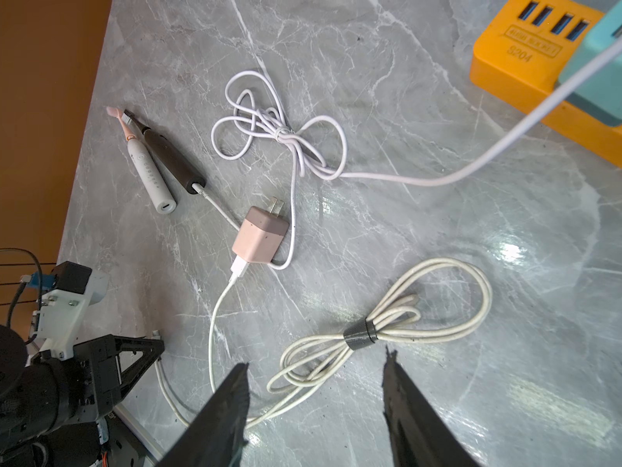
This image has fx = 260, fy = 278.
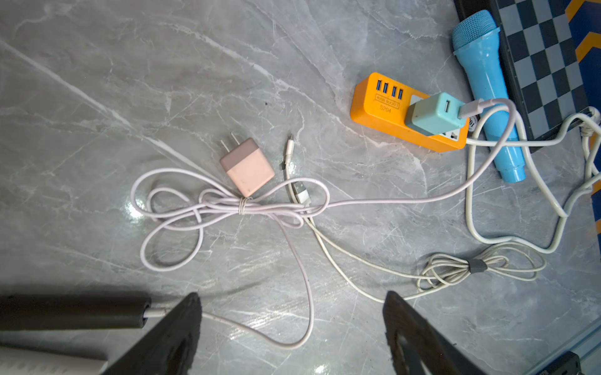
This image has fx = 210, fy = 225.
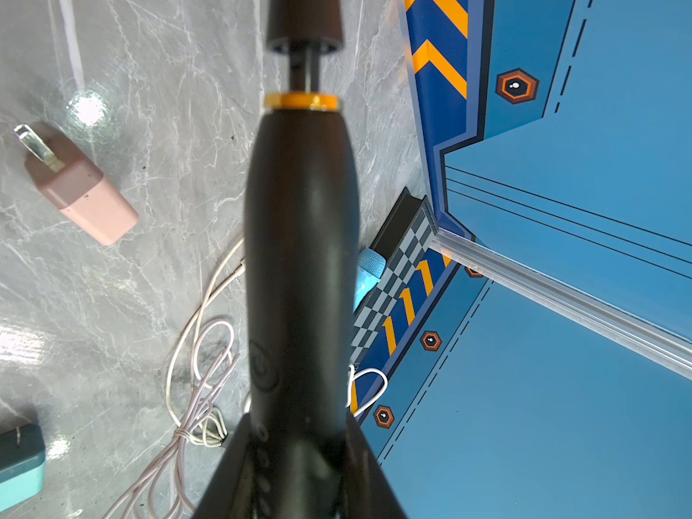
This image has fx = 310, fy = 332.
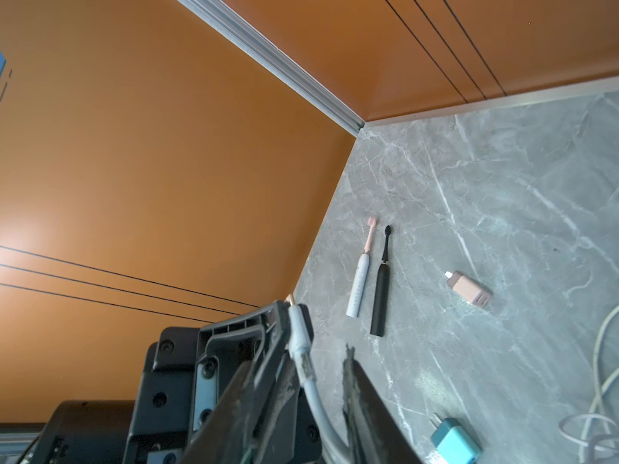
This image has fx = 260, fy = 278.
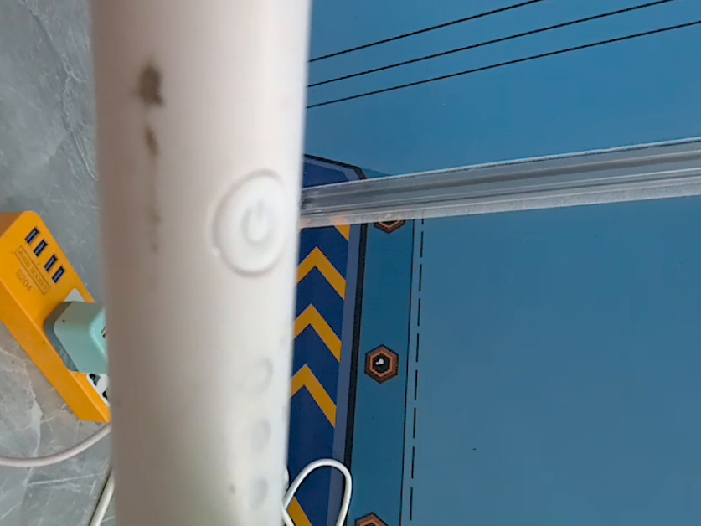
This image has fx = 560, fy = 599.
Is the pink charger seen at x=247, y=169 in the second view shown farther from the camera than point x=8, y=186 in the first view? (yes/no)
no
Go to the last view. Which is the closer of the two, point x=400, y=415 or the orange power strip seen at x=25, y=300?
orange power strip seen at x=25, y=300
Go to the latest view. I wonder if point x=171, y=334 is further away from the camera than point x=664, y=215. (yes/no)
no
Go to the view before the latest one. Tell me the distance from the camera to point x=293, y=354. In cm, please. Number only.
9.8
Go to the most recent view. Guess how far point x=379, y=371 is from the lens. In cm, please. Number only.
77.5
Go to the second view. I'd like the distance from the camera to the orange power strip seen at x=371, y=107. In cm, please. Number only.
24.7
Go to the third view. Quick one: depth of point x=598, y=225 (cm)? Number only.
51.1
